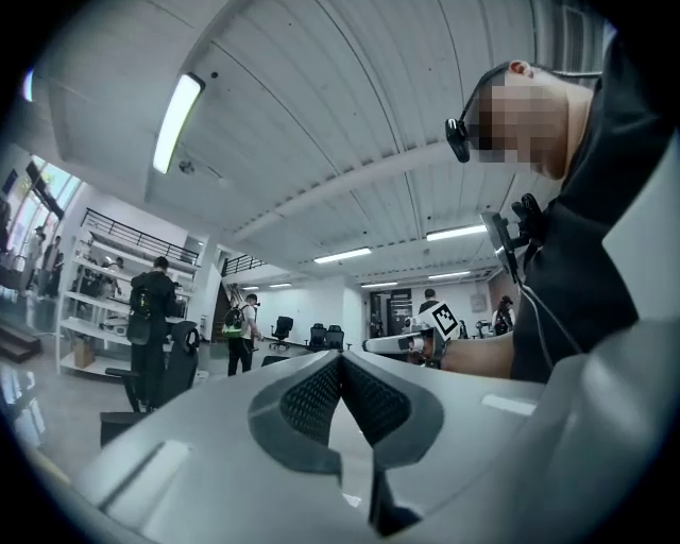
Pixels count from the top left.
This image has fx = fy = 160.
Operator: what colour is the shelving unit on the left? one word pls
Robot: White
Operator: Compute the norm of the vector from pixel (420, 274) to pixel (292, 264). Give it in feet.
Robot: 12.2
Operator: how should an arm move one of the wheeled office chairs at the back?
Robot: Push it slowly and low down so it rolls without tipping.
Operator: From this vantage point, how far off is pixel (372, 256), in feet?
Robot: 12.9
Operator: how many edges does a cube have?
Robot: A cube has 12 edges.
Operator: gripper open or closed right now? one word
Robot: Closed
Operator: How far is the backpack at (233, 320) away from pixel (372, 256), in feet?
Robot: 10.5
